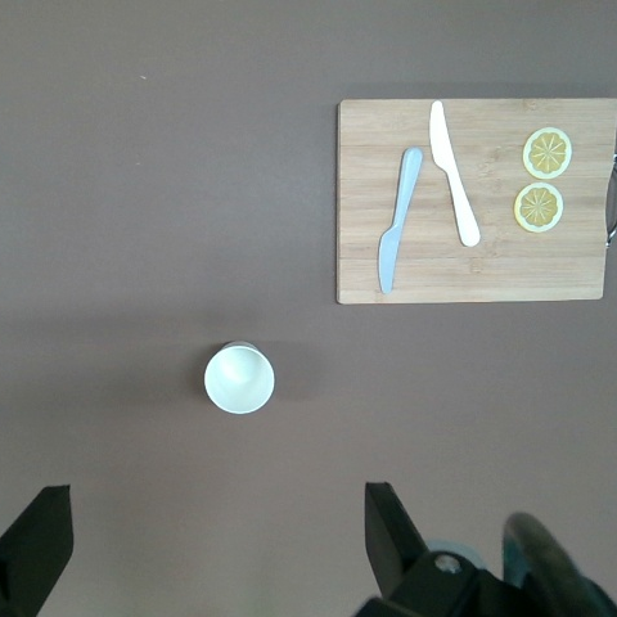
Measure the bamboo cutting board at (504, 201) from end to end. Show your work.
True span ≈ 32.8 cm
Edge pixels: (338, 201), (606, 201)
Apparent span = 606 − 338 = 268 px
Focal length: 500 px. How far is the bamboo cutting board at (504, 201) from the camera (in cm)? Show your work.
Distance from the camera = focal length × true span ÷ apparent span = 500 × 32.8 ÷ 268 = 61.2 cm
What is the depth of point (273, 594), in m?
0.67
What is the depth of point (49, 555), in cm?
13.2
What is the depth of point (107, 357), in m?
0.62
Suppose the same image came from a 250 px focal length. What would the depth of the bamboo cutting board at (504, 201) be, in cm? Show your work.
Distance from the camera = focal length × true span ÷ apparent span = 250 × 32.8 ÷ 268 = 30.6 cm
